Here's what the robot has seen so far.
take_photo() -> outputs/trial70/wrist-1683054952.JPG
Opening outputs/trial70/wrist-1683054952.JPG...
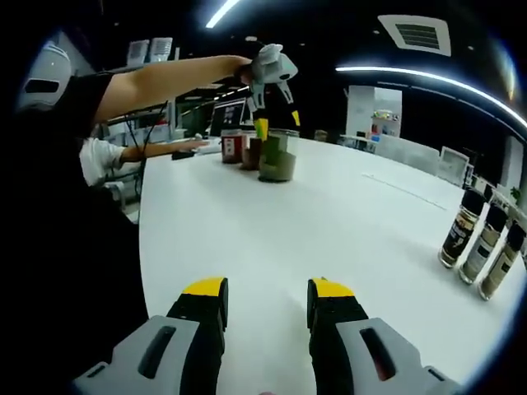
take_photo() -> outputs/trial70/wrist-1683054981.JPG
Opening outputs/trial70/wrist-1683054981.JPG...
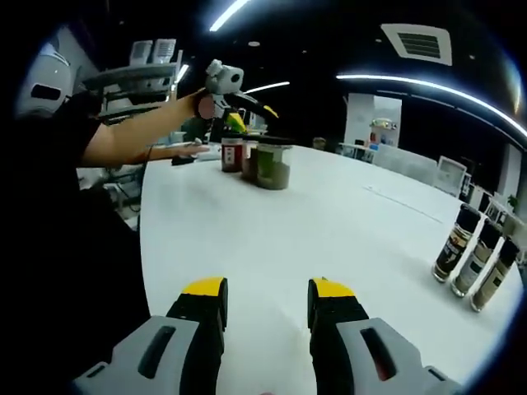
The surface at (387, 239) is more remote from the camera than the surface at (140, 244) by 4.3 centimetres.
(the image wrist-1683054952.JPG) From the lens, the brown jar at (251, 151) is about 44.8 centimetres away.
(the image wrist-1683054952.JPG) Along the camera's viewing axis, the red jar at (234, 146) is 50.5 centimetres out.
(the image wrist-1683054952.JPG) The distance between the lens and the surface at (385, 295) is 12.1 centimetres.
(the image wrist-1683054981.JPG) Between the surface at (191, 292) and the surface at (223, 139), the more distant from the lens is the surface at (223, 139).
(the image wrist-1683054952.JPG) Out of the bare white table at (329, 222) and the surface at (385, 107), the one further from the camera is the surface at (385, 107).
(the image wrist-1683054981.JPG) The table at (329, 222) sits 28.9 centimetres from the camera.
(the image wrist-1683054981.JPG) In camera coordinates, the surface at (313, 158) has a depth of 90.3 centimetres.
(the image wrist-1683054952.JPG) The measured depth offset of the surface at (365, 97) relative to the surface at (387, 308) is 366.6 centimetres.
